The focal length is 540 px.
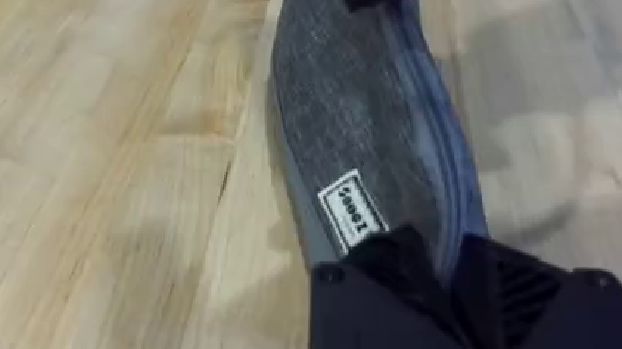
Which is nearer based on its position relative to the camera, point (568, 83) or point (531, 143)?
point (531, 143)

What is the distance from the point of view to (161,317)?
0.765ft

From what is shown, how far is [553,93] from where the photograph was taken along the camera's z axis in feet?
1.12

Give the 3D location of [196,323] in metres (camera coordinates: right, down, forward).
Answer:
(-0.050, 0.065, 0.232)

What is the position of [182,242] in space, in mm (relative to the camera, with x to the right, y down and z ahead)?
(-63, 33, 261)

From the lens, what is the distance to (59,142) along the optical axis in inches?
12.12

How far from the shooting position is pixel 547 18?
1.314 ft

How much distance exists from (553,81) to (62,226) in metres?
0.30

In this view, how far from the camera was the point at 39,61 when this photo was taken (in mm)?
361

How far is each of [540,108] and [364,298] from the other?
0.25m

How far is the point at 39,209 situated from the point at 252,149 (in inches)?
4.58

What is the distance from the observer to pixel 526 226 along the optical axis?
0.888 feet

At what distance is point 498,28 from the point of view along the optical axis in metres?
0.39

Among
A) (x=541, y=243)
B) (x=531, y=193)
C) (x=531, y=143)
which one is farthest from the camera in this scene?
(x=531, y=143)

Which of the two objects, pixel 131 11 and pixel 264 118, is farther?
pixel 131 11

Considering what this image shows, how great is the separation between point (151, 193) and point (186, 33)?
15.1cm

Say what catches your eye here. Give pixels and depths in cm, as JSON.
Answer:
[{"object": "white label", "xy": [351, 208], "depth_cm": 23.0}]

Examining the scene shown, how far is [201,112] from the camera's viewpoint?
0.33 meters
